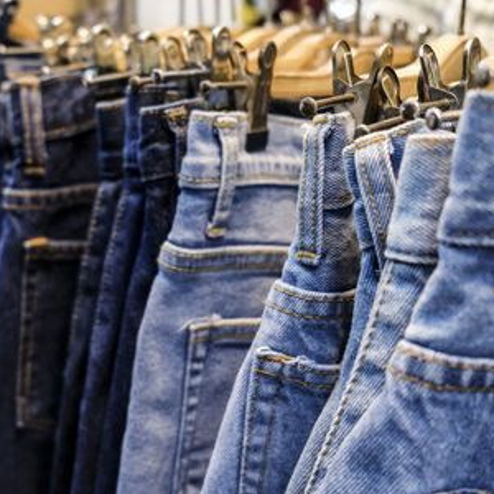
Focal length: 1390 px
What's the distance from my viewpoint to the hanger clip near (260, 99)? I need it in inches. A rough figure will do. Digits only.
29
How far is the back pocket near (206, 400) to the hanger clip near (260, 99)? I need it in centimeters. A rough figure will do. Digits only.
16
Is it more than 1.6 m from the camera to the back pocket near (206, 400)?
no
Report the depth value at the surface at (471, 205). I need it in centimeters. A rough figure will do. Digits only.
50
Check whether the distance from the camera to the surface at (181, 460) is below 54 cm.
no
